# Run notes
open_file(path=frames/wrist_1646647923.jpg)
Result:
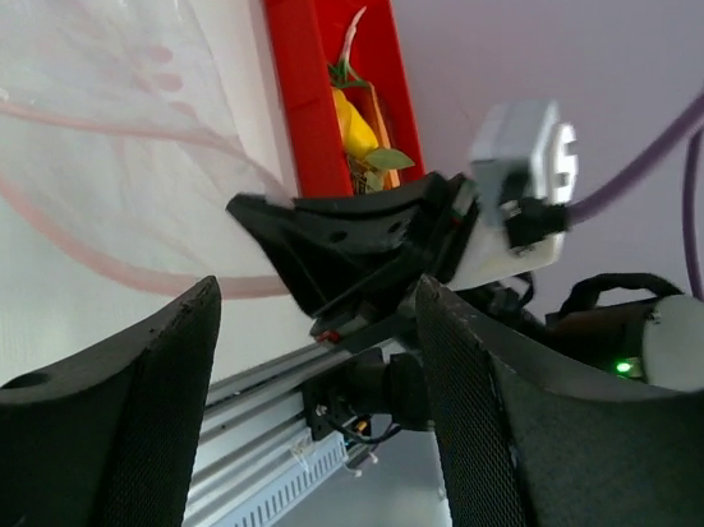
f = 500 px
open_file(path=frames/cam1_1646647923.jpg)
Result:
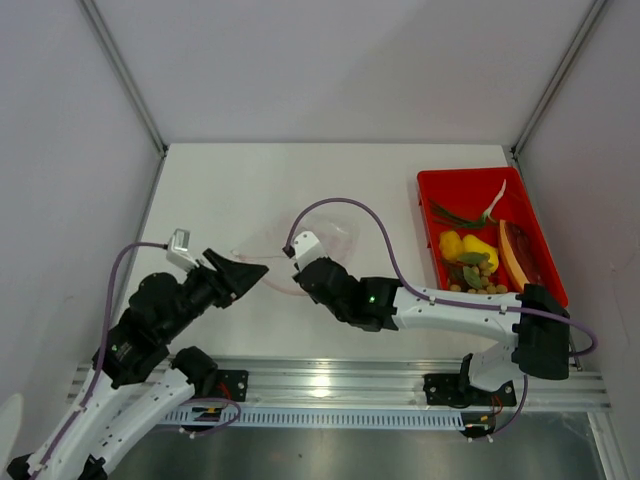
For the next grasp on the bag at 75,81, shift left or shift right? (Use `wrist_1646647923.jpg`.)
left
